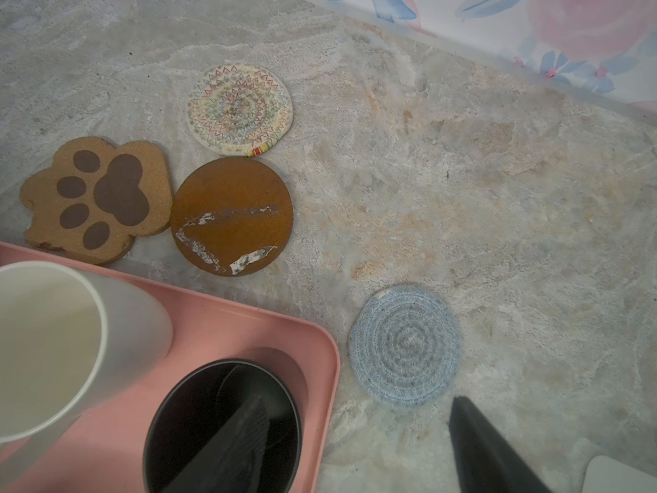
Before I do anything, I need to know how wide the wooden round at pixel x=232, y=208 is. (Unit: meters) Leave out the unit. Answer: 0.111
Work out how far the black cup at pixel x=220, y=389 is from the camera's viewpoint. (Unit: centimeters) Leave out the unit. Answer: 23.6
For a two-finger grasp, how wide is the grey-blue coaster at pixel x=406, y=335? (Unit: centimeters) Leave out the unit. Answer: 10.6
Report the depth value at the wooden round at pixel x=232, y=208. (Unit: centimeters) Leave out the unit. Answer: 27.4
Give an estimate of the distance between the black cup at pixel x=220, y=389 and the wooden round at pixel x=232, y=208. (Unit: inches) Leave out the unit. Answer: 5.9
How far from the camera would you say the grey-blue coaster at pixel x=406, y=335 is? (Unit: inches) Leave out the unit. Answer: 10.8
